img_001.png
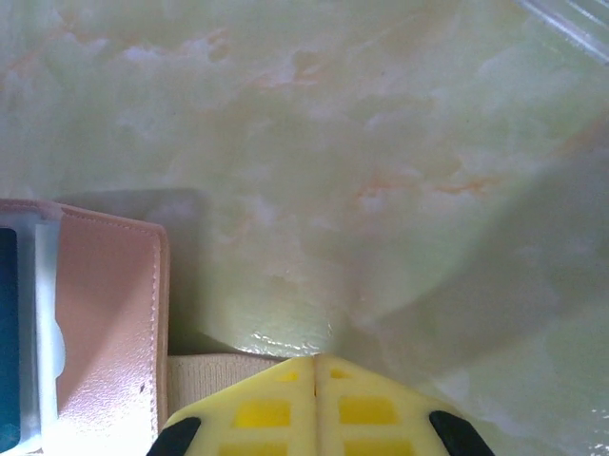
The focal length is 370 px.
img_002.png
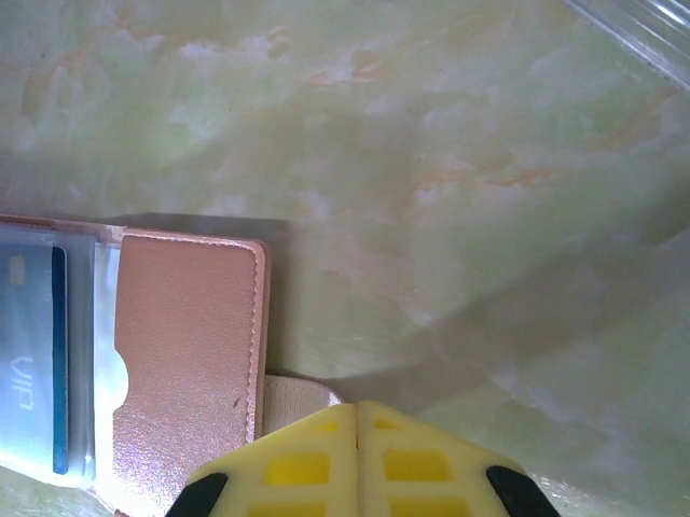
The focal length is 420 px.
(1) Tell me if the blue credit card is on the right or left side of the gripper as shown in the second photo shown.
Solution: left
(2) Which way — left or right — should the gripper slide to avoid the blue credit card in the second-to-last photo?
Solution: right
